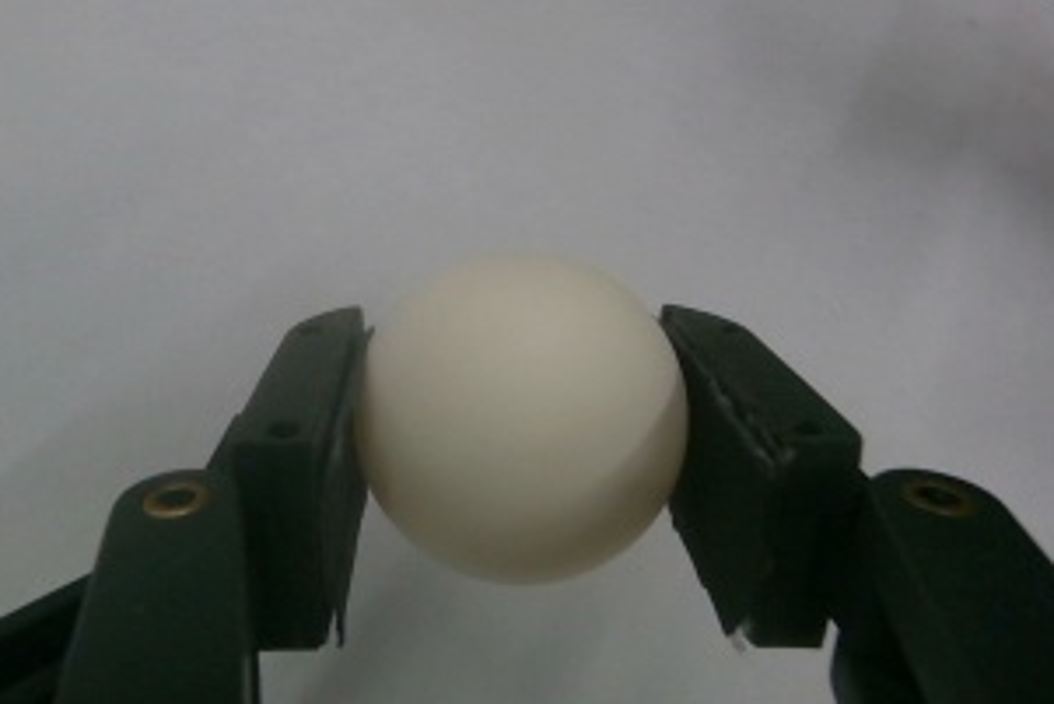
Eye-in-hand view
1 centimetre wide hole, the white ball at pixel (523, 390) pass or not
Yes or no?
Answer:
No.
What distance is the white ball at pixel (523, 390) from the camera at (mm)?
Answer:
The z-distance from the camera to the white ball at pixel (523, 390) is 70 millimetres.
